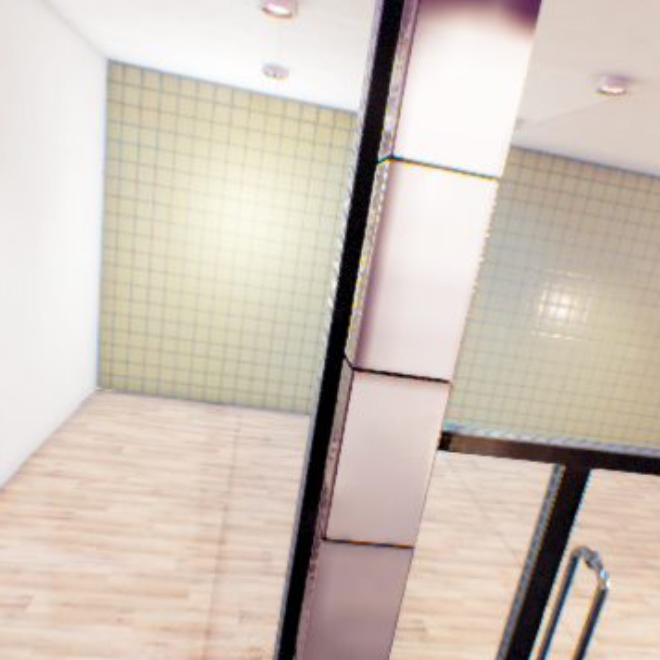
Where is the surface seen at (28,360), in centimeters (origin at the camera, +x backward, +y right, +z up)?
(-622, -308, -36)

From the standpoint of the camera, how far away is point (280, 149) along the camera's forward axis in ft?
28.8

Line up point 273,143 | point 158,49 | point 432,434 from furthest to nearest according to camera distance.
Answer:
point 273,143 → point 158,49 → point 432,434

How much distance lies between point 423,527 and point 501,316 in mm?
4376

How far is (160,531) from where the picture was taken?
535cm

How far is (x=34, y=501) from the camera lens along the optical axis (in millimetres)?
5553

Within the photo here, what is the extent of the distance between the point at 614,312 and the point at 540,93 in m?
4.98

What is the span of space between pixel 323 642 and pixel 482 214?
1455mm

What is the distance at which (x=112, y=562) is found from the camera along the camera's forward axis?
15.6 feet

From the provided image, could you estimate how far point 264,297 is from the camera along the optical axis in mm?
9104

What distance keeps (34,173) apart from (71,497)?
3134 mm

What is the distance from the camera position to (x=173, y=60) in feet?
24.7

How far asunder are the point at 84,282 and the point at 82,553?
416cm

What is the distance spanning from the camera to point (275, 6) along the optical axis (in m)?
4.76

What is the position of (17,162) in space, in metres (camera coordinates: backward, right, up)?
(-5.69, -2.76, 1.42)

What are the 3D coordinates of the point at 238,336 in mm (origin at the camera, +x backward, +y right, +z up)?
(-9159, -1381, -168)

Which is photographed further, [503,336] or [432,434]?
[503,336]

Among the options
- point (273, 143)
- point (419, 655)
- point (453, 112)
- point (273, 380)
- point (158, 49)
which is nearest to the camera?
point (453, 112)

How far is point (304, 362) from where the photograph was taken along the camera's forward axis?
933cm

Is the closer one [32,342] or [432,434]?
[432,434]

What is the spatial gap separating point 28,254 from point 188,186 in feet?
10.2

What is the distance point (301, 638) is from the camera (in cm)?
196

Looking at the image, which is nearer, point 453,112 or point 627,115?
point 453,112
